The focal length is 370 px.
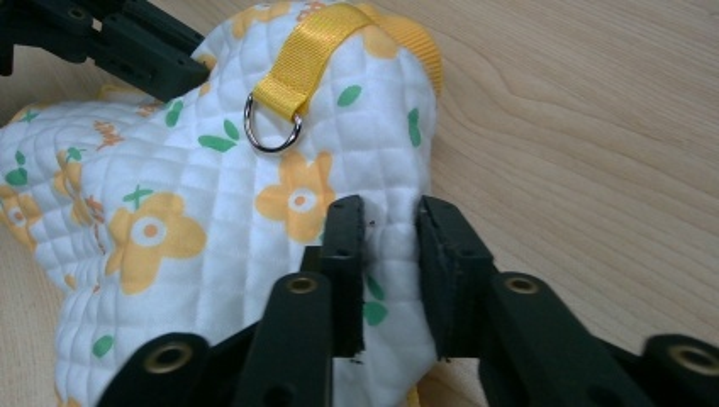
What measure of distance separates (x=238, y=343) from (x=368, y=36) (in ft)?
0.252

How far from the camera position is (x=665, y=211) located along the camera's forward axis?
0.129 m

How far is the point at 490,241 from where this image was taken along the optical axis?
13.4 centimetres

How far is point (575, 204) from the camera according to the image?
5.33 inches

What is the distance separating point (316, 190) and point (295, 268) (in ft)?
0.069

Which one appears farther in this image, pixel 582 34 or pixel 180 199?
pixel 582 34

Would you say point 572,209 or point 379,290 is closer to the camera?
point 379,290

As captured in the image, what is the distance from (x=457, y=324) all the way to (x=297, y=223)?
46mm

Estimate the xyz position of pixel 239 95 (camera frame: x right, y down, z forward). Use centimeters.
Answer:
(-3.5, -3.2, 10.9)

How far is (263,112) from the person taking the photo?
10.1cm

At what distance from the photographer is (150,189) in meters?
0.095

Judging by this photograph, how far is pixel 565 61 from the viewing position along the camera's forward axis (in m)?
0.171

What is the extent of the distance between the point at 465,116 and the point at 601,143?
0.054 metres

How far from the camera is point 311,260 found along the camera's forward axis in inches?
3.10

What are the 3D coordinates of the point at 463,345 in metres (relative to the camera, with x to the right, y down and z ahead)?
(0.021, 0.028, 0.073)

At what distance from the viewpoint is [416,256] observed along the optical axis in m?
0.088

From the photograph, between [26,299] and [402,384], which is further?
[26,299]
